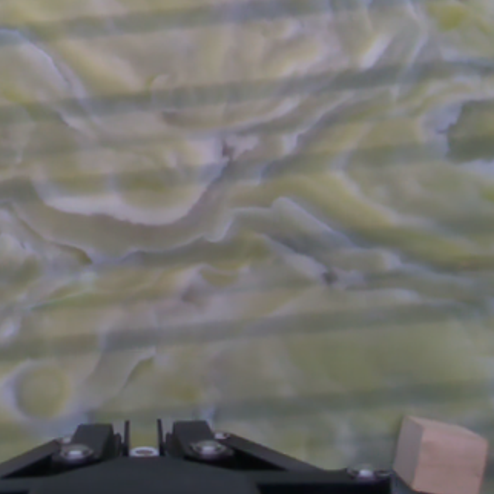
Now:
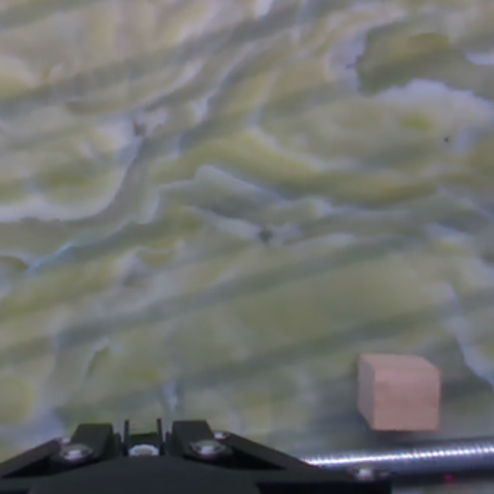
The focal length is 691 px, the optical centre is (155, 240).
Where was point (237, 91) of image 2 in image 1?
[329, 133]
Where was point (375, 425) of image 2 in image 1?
[413, 485]
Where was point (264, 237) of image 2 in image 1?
[329, 278]
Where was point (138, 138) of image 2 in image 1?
[224, 159]
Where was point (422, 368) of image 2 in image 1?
[471, 437]
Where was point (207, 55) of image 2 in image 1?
[307, 94]
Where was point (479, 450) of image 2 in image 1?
out of view
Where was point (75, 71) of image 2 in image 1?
[178, 84]
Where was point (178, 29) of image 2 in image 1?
[284, 65]
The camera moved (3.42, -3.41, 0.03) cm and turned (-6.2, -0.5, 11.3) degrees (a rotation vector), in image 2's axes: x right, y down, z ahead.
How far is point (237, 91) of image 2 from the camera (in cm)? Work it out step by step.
In image 1: (329, 133)
Lens distortion: small
Corrected for the turn = (329, 133) rotated by (6.2, 0.5, -11.3) degrees = (307, 21)
Shift in x = 307 - 237 = 70 px
Pixels from centre = 307 - 155 = 152 px
Depth = (focal length · move right - pixels from centre · move ahead) / shift = (691 · 3.42 - 152 · 0.03) / 70 = (2363.22 - 4.56) / 70 = 2358.66 / 70 = 33.7 cm
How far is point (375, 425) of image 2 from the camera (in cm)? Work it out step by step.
In image 1: (413, 485)
Lens distortion: small
Corrected for the turn = (413, 485) rotated by (6.2, 0.5, -11.3) degrees = (447, 351)
Shift in y = 351 - 425 = -74 px
Pixels from centre = 351 - 240 = 111 px
Depth = (focal length · move down - pixels from centre · move ahead) / shift = (691 · (-3.41) - 111 · 0.03) / (-74) = (-2356.31 - 3.33) / (-74) = -2359.64 / (-74) = 31.9 cm
